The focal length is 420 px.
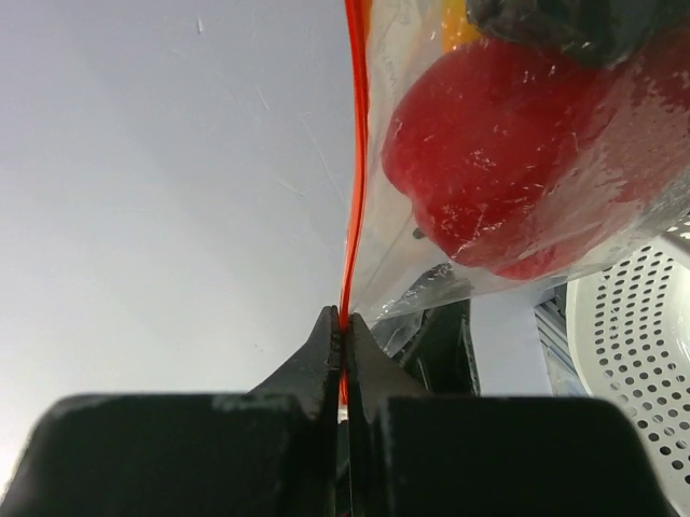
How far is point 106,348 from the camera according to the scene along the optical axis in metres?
0.56

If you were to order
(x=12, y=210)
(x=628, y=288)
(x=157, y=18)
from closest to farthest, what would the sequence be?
1. (x=628, y=288)
2. (x=157, y=18)
3. (x=12, y=210)

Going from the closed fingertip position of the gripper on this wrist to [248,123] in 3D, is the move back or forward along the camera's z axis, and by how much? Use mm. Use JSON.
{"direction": "forward", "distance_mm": 321}

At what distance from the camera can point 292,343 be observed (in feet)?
2.02

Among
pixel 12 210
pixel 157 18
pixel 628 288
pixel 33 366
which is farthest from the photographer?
pixel 33 366

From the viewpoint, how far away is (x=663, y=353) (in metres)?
0.36

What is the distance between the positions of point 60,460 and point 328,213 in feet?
1.68

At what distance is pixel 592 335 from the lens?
1.169 feet

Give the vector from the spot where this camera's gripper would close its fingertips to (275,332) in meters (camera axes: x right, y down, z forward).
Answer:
(-0.103, 0.079, 0.451)

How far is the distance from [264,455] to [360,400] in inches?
1.83

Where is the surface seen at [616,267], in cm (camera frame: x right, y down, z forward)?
(19.2, 0.3, 30.2)

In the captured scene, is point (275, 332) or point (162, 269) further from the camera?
point (275, 332)

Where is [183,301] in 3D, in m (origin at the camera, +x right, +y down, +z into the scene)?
(-0.217, 0.050, 0.552)

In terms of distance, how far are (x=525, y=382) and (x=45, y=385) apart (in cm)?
74.9

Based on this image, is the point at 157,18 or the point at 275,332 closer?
the point at 157,18

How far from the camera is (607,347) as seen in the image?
36.4cm

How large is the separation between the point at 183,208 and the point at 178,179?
1.39 inches

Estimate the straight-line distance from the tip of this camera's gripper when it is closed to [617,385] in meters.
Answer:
0.35

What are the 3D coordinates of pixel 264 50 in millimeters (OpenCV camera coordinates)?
(-89, -224, 441)

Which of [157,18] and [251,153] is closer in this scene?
[157,18]

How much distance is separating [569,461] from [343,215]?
51.6cm

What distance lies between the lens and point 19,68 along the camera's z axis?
0.41 m

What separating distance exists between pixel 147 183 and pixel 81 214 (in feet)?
0.28

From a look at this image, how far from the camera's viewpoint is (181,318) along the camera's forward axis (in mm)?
562

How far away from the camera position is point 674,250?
8.09 inches

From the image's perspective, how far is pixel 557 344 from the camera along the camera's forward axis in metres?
0.64

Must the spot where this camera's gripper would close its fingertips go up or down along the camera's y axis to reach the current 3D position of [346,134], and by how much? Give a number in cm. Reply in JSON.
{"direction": "up", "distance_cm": 17.1}
